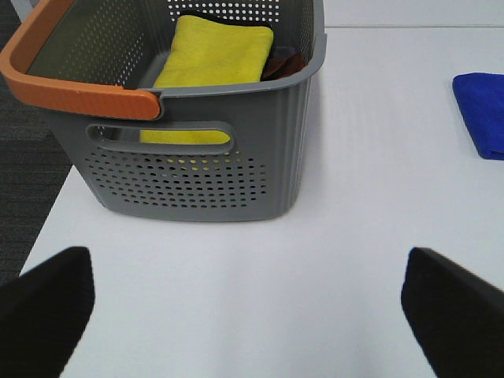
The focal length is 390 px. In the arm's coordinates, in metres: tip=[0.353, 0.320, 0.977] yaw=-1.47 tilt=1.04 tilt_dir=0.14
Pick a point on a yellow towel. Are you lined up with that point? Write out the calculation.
Yellow towel: pixel (211, 56)
Going straight down, the gripper lands: below the image
Offset right in the image ≈ -0.059 m
Offset up in the image ≈ 0.391 m
Image right, in the arm's axes = (cos(yaw), sin(yaw)) = (cos(-1.47), sin(-1.47)) = (0.101, -0.995)
Image up, in the arm's axes = (-sin(yaw), cos(yaw)) = (0.995, 0.101)
Move = offset right · image right + offset up · image up = -0.059 · (0.101, -0.995) + 0.391 · (0.995, 0.101) = (0.383, 0.098) m
New position = tip + move = (0.353, 0.320) + (0.383, 0.098) = (0.736, 0.418) m
Distance to move = √(0.383² + 0.098²) = 0.395 m
Lined up (within 0.02 m)? 0.395 ≥ 0.02, so no
